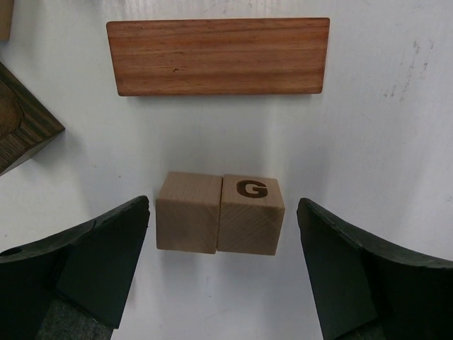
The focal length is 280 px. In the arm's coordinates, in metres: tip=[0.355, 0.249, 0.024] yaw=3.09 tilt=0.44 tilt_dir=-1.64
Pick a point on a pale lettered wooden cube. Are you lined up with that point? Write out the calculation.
Pale lettered wooden cube: pixel (252, 207)
Where the gripper would land: (222, 203)
Offset right in the image ≈ 0.015 m
Offset up in the image ≈ 0.010 m
Image right, in the arm's axes = (cos(yaw), sin(yaw)) = (cos(3.09), sin(3.09)) = (-0.999, 0.052)
Image up, in the arm's axes = (-sin(yaw), cos(yaw)) = (-0.052, -0.999)
Move = offset right × image right + offset up × image up = 0.015 × (-0.999, 0.052) + 0.010 × (-0.052, -0.999) = (-0.016, -0.009) m
New position = tip + move = (0.355, 0.249) + (-0.016, -0.009) = (0.339, 0.240) m
Length of the move = √((-0.016)² + (-0.009)²) = 0.018 m
Lined up (within 0.02 m)? 0.018 < 0.02, so yes
